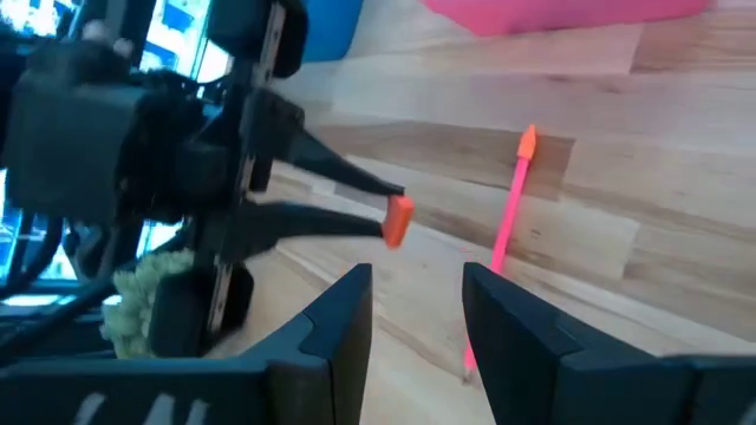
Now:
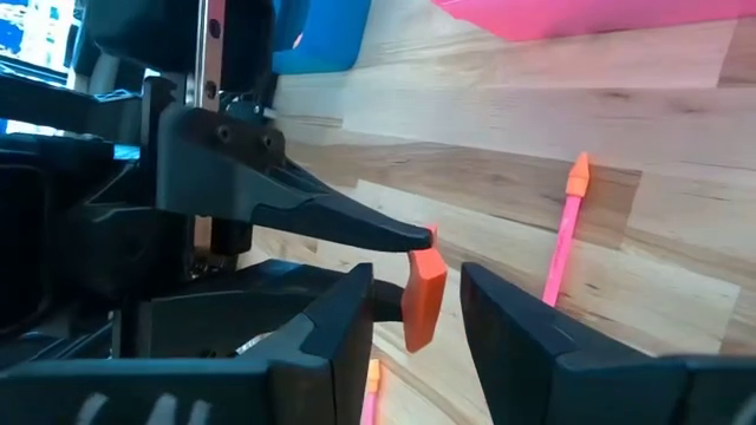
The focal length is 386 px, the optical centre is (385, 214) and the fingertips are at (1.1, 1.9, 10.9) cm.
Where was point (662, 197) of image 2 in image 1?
[589, 158]
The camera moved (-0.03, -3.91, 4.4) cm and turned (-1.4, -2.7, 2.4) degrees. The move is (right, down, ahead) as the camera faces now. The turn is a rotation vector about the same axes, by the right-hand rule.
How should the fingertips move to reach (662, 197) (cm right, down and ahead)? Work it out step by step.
Same point in image 1: (589, 158)
Lens distortion: small
Without the rotation = (589, 158) rotated by (1.4, 2.7, -2.4) degrees = (611, 138)
Parallax in y = 138 - 197 = -59 px
Pixels from centre = 138 - 214 = -76 px
Depth = (focal length * move down - pixels from centre * move ahead) / parallax = (386 * (-3.91) - (-76) * 4.4) / (-59) = (-1509.26 - (-334.4)) / (-59) = -1174.86 / (-59) = 19.9 cm
Right of the camera = (x - centre x) * depth / focal length = (662 - 385) * 19.9 / 386 = 14.3 cm
Down from the camera = (y - centre y) * depth / focal length = (197 - 214) * 19.9 / 386 = -0.9 cm
From the fingertips = (right, down, depth) - fingertips = (14.3, -0.9, 19.9) - (1.1, 1.9, 10.9) = (13.2, -2.8, 9.0) cm
Would the fingertips close on that exact spot? no
